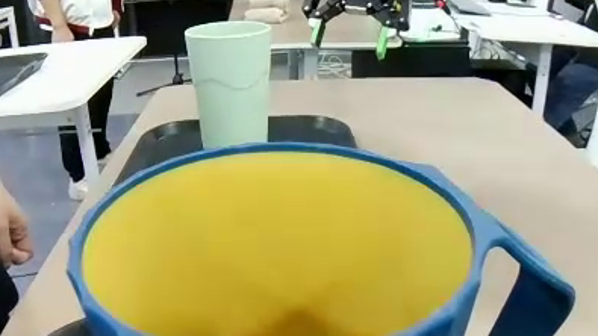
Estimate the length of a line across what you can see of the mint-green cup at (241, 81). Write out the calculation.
Real size ≈ 7.4 cm
Edges: (195, 88), (269, 78)
Size in the image = √((269 − 195)² + (88 − 78)²) = 75 px
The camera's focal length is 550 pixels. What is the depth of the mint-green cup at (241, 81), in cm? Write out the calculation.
Distance from the camera = focal length × real size ÷ size in the image = 550 × 7.4 ÷ 75 = 54.3 cm
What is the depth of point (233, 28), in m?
0.558
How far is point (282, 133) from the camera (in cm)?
69.7
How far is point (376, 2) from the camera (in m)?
0.709
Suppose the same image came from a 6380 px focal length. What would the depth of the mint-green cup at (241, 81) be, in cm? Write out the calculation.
Distance from the camera = focal length × real size ÷ size in the image = 6380 × 7.4 ÷ 75 = 629.5 cm
